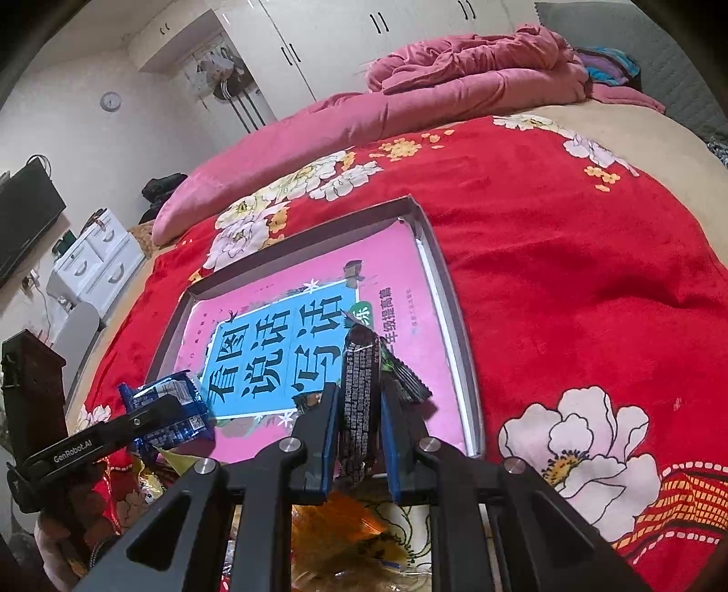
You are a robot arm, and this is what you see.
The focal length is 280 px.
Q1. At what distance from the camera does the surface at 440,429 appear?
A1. The surface at 440,429 sits about 13.6 cm away.

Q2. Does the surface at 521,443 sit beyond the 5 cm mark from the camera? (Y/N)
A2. Y

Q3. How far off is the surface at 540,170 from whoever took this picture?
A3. The camera is 22.4 cm from the surface at 540,170.

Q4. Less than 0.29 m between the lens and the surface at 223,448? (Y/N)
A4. Y

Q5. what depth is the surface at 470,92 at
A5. Close to 43.4 cm.

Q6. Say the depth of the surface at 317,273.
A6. 26.4 cm, roughly.

